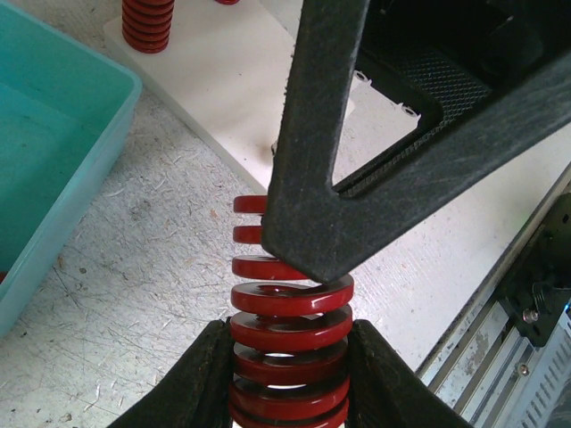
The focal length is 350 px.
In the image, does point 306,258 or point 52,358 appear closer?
point 306,258

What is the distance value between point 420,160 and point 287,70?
0.244 metres

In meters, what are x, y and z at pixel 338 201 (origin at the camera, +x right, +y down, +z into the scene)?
(0.008, -0.003, 0.062)

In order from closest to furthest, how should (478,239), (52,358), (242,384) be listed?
(242,384) → (52,358) → (478,239)

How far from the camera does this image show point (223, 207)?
0.246m

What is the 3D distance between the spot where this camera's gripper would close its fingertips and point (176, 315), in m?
0.144

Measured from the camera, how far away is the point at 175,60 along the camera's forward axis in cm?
24.2

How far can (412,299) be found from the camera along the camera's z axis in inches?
11.58

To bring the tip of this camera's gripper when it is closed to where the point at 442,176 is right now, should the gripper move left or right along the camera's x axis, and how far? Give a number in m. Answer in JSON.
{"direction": "right", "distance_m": 0.026}

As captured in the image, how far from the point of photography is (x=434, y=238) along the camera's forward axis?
1.052ft

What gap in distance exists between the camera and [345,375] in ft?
0.278

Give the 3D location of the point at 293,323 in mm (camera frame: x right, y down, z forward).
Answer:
(0, 25, 84)

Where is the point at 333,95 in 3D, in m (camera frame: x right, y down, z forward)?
(0.007, -0.021, 0.061)

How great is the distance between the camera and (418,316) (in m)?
0.292

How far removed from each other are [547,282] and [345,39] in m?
0.390

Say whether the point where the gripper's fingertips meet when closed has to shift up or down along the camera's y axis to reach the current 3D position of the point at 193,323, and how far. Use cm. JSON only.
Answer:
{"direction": "down", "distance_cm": 3.3}

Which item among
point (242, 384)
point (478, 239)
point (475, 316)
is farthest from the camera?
point (478, 239)

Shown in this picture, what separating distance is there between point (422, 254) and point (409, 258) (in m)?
0.015

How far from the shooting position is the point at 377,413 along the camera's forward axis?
63 mm

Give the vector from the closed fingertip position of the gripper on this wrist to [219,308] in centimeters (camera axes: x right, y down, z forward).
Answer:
(-4.8, 2.5, 13.3)

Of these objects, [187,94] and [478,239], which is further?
[478,239]

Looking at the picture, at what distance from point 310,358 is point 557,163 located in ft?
1.647

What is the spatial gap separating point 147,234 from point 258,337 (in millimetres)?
166

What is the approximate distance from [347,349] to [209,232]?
0.553 ft

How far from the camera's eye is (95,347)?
0.195 m

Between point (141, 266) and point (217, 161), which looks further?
point (217, 161)

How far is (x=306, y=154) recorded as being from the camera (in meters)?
0.061
